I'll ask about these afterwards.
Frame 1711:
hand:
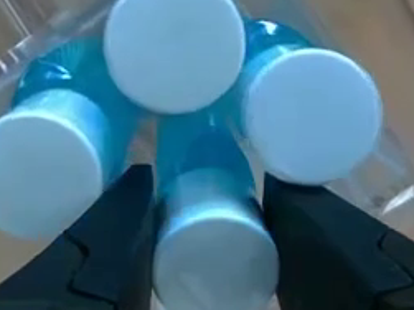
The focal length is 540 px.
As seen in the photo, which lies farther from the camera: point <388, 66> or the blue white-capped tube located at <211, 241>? point <388, 66>
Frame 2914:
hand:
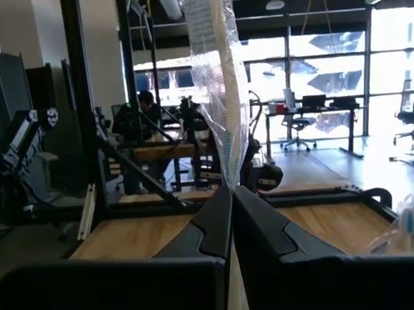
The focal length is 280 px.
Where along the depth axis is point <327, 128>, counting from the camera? 434 cm
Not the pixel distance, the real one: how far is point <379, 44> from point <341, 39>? 54 cm
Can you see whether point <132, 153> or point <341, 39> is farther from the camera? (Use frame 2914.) point <341, 39>
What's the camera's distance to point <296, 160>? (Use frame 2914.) 403 cm
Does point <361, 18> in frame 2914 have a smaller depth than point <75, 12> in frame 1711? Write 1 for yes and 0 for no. 0
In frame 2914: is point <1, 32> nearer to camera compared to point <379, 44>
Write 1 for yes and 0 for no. 1
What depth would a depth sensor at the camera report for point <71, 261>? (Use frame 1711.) 7 cm
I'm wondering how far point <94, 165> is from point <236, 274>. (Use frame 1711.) 3 cm
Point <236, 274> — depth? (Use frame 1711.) 9 cm
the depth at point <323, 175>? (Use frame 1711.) 9 cm
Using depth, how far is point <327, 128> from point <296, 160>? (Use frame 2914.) 82 cm
